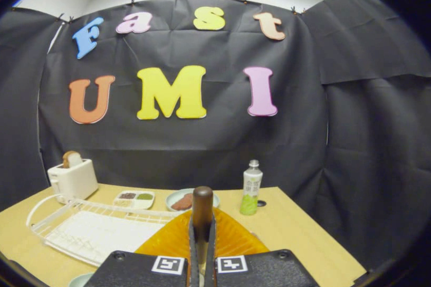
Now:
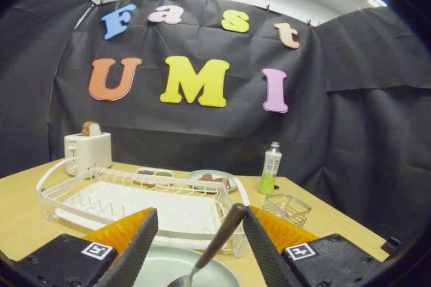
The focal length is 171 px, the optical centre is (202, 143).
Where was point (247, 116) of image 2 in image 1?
[231, 125]
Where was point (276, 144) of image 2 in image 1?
[254, 163]
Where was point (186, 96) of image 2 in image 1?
[163, 111]
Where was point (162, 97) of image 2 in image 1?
[139, 115]
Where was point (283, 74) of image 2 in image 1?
[269, 72]
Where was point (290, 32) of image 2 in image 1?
[273, 23]
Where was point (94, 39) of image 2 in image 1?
[68, 60]
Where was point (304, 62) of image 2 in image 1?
[293, 54]
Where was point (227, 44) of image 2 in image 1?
[202, 46]
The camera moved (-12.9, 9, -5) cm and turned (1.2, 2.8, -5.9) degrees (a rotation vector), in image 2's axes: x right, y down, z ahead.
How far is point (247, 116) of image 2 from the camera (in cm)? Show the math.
Same point in image 1: (231, 125)
Lens distortion: too large to triangulate
Depth by eye ≈ 87.4 cm
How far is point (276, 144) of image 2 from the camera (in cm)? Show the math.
Same point in image 1: (254, 163)
Lens distortion: too large to triangulate
Depth by eye ≈ 55.5 cm
